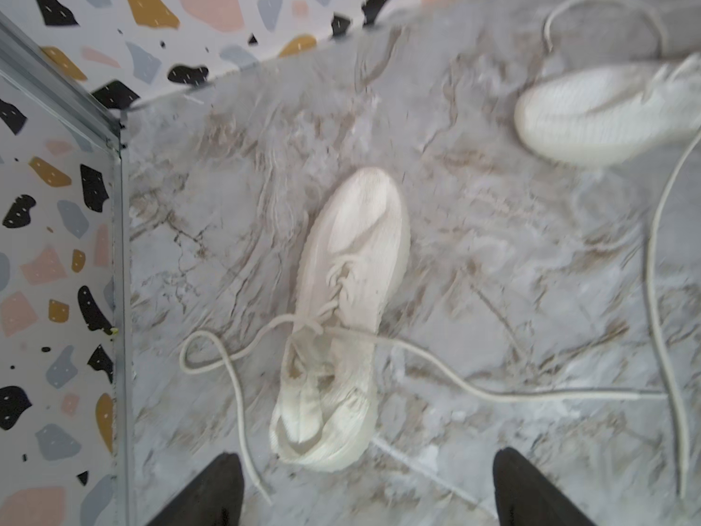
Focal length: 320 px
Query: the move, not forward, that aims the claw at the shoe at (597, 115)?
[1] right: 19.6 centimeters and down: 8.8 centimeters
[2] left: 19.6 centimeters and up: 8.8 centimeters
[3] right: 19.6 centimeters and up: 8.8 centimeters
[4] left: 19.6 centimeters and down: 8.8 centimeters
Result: 3
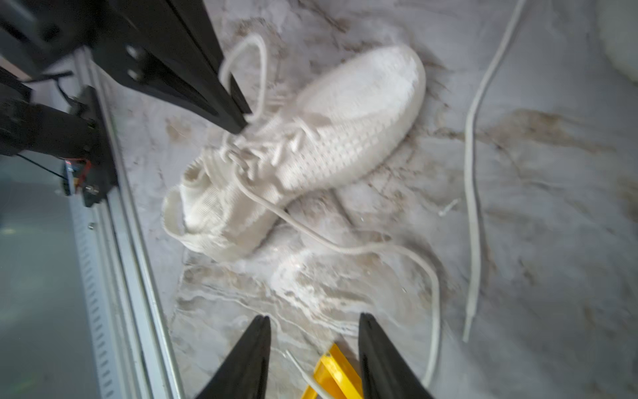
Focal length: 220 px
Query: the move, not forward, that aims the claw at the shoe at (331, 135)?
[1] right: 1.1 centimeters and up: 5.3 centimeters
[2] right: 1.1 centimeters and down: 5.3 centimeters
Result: 1
